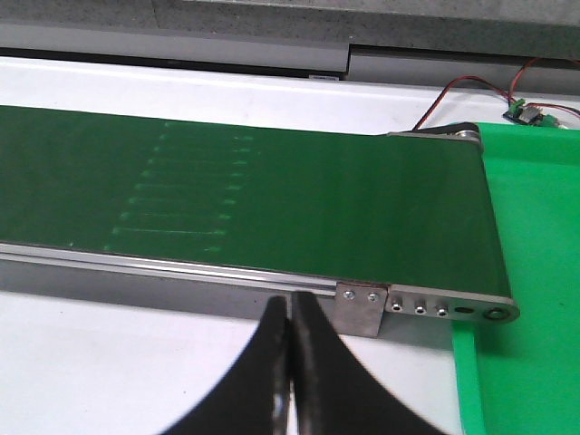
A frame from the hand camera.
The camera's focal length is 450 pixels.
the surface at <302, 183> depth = 34.5 cm
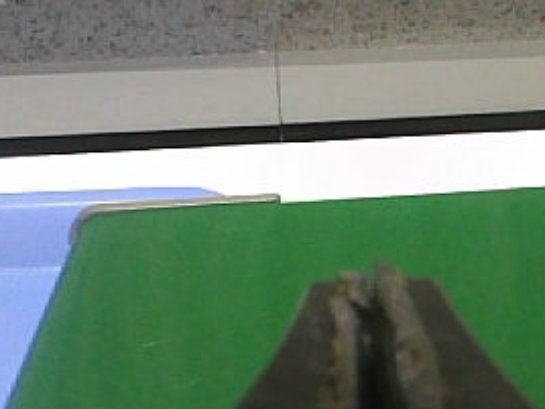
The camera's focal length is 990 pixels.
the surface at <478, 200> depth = 37.3 cm
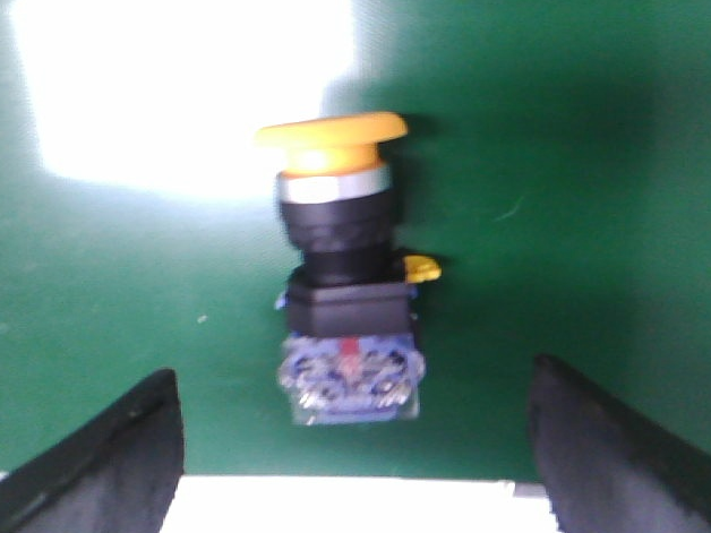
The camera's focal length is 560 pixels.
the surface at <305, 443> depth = 17.9 cm
